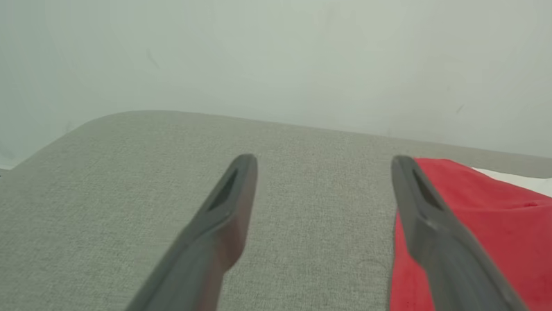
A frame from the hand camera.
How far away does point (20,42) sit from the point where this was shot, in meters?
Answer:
Around 0.681 m.
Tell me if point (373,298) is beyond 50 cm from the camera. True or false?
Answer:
false
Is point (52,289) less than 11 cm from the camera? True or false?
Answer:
false
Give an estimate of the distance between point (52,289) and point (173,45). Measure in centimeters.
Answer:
roughly 49.6 cm
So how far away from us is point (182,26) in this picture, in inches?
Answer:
24.3 in, roughly.
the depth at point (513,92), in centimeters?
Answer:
About 57.1 cm.
